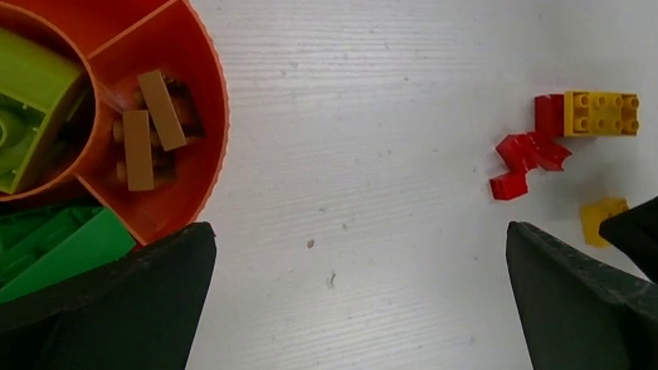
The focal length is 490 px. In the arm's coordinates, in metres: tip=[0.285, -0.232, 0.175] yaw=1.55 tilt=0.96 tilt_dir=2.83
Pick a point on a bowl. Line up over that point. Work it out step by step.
Bowl: pixel (215, 97)
Going straight down, the gripper lands at: (266, 210)
Offset right in the picture ≈ -0.036 m
Offset up in the picture ≈ 0.051 m
Picture right, in the arm's axes = (cos(yaw), sin(yaw)) = (cos(1.55), sin(1.55)) = (0.021, 1.000)
Picture up, in the arm's axes = (-sin(yaw), cos(yaw)) = (-1.000, 0.021)
Move = offset right × picture right + offset up × picture up = -0.036 × (0.021, 1.000) + 0.051 × (-1.000, 0.021) = (-0.052, -0.035) m
Goal = tip + move = (0.285, -0.232) + (-0.052, -0.035) = (0.233, -0.267) m
Distance to move = √((-0.052)² + (-0.035)²) = 0.063 m
Lined up already (within 0.02 m)? 0.063 ≥ 0.02, so no
